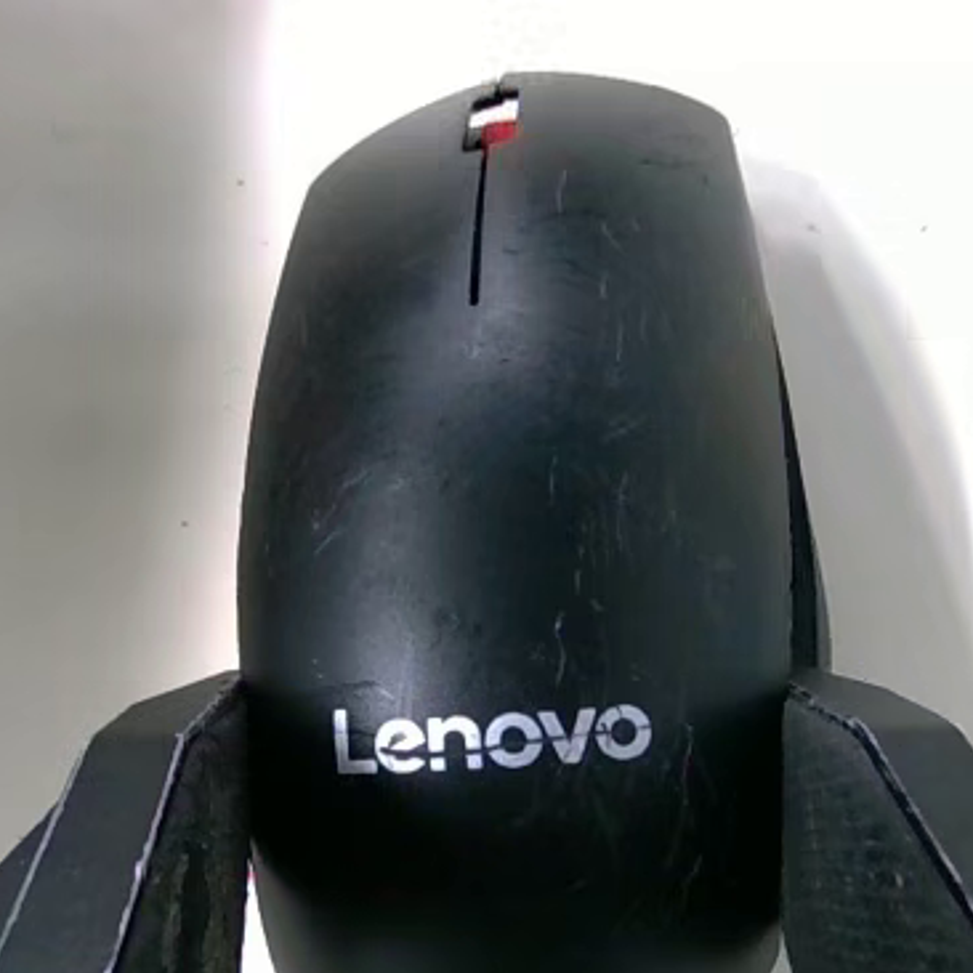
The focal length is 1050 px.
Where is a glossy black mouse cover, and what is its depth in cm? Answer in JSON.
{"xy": [517, 564], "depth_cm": 8.6}
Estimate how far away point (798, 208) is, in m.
0.15
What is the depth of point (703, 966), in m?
0.09
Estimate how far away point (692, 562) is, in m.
0.09
